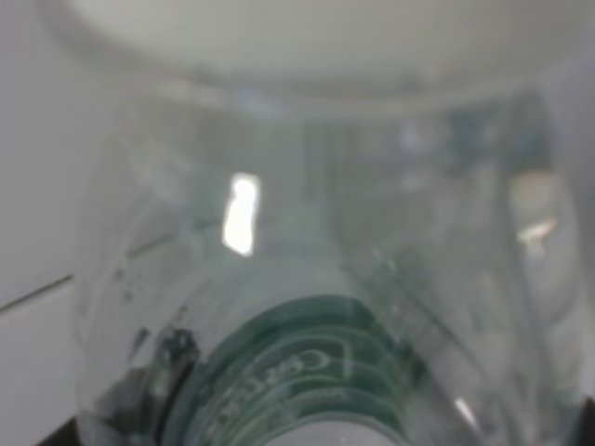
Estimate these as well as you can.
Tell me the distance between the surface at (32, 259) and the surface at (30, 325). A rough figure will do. Roughly 3cm.
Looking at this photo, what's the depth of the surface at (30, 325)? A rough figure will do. Roughly 25cm.
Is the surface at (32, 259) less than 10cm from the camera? Nope.
